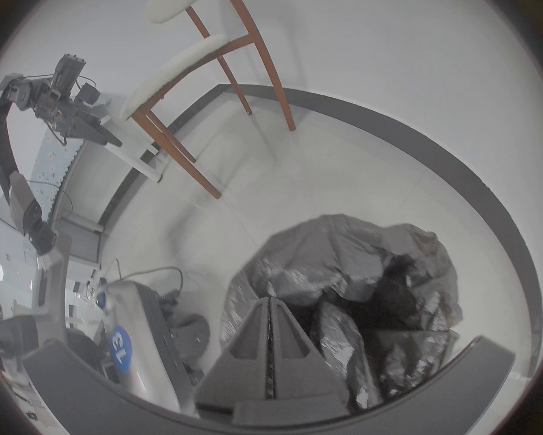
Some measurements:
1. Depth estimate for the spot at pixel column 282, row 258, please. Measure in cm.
13.9 centimeters
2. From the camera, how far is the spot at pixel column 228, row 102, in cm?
95.1 centimeters
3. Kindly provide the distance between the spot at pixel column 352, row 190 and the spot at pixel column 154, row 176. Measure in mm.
1049 millimeters
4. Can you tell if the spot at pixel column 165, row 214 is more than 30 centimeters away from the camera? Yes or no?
yes
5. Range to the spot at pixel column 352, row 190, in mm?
388 millimeters
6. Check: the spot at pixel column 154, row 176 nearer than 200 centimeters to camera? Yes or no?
yes
